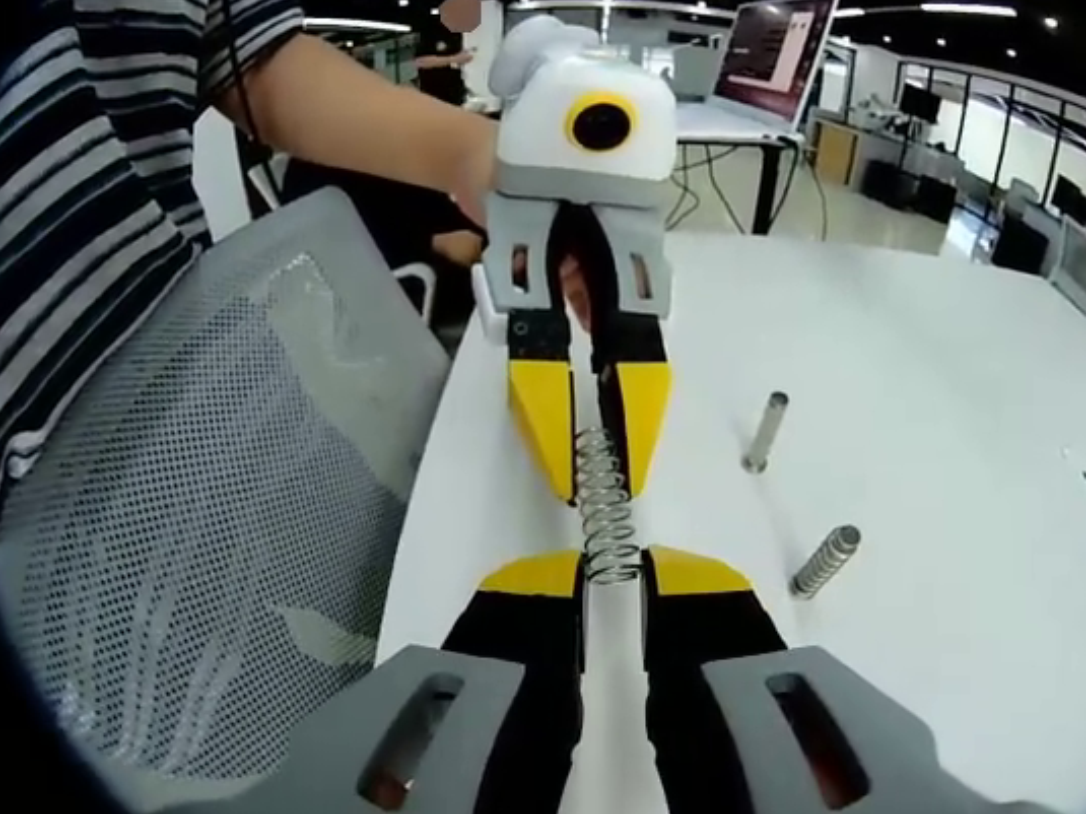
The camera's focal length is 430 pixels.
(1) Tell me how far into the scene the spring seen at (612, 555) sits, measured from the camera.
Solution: 12.0 cm
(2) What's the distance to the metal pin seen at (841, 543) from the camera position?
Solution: 15.1 cm
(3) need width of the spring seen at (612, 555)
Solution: 1.6 cm
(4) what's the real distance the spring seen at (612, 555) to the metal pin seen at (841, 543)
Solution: 10.5 cm
